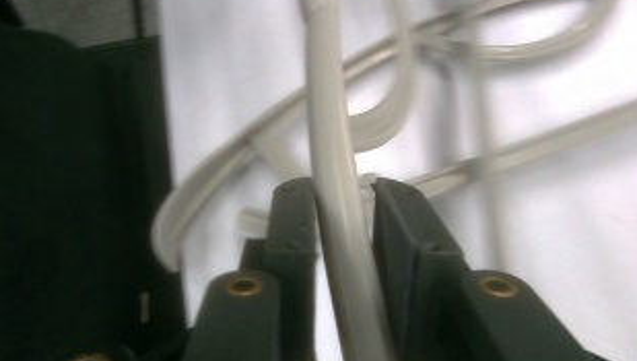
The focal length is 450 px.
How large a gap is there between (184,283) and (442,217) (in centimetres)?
12.1

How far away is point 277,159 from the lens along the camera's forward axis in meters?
0.221

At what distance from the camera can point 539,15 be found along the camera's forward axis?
25.4 centimetres

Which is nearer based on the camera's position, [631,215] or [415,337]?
[415,337]

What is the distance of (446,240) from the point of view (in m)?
0.079

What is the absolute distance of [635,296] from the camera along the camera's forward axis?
0.622 feet

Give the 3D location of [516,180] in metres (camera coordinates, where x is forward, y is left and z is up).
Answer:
(0.214, -0.093, 0.000)

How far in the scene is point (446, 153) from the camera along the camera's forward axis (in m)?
0.222

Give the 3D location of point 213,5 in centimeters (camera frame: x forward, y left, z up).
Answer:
(26.9, 6.4, 10.6)

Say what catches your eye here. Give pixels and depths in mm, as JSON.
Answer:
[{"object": "thin rod", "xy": [341, 236], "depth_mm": 92}]

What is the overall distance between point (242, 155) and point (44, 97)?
0.521 ft

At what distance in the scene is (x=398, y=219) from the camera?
8.6 centimetres

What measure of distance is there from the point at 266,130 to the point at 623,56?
0.191 m

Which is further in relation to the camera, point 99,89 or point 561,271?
point 99,89

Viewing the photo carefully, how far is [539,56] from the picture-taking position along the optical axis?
23.9 centimetres

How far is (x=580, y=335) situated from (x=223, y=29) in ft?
0.768

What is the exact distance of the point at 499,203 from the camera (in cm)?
20.9

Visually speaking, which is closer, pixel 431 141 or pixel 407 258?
pixel 407 258
